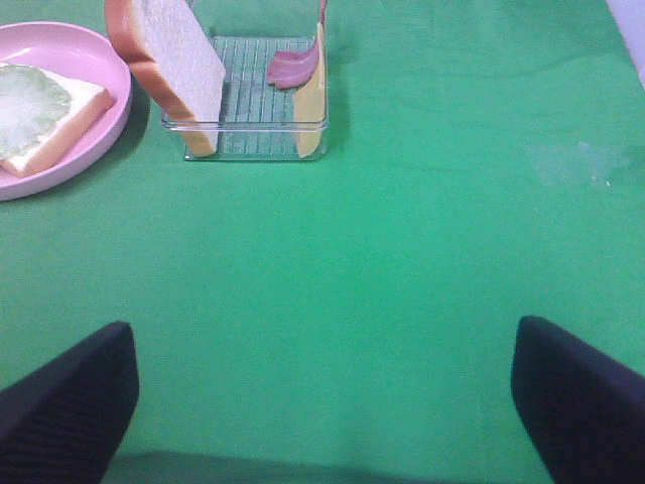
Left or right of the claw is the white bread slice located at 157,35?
left
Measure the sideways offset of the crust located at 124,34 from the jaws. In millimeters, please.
left by 126 mm
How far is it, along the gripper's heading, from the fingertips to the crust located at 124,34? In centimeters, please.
26.1 cm
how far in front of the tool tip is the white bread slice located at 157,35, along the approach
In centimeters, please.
28.7 cm
